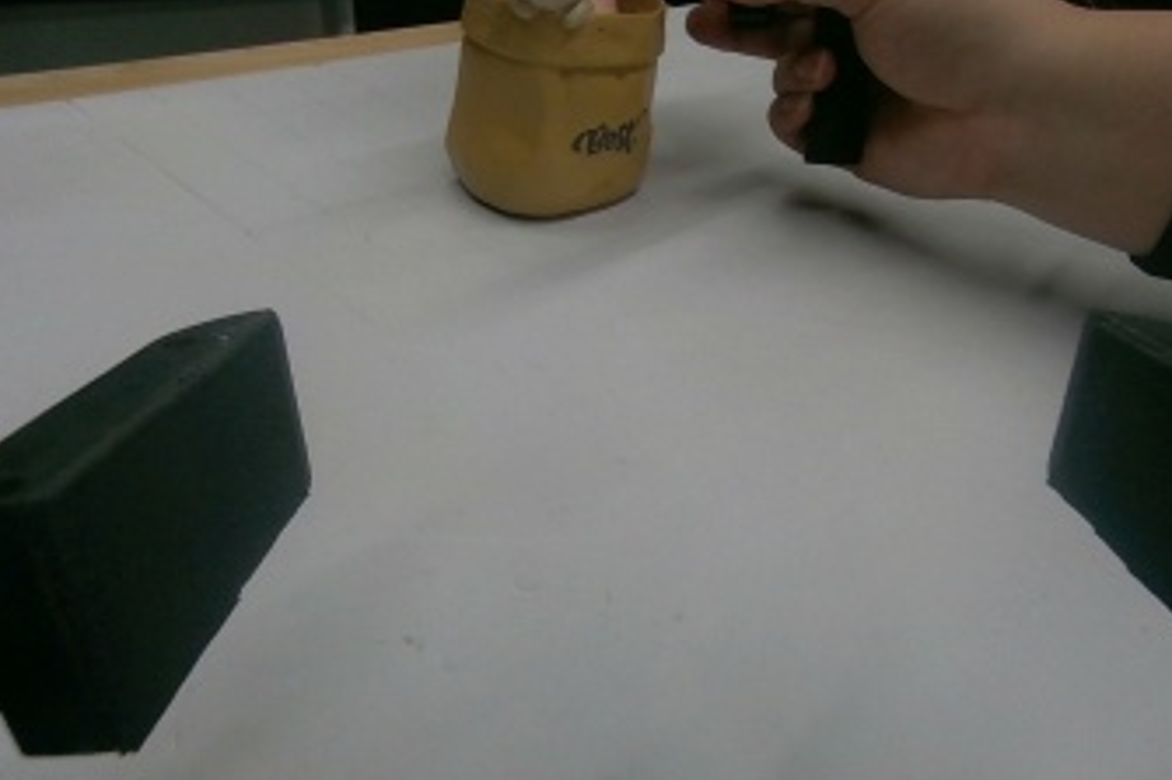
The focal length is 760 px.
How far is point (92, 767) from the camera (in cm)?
12.9
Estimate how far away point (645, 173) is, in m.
0.360
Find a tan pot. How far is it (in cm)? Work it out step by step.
Position in the image: (551, 117)
Edge pixels: (460, 84), (647, 109)
Span in pixels = sqrt((647 - 460)^2 + (109 - 84)^2) = 189 px
Real span ≈ 7.2 cm
Depth = focal length * real span / span in pixels = 760 * 7.2 / 189 = 29.0 cm
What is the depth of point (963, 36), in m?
0.260
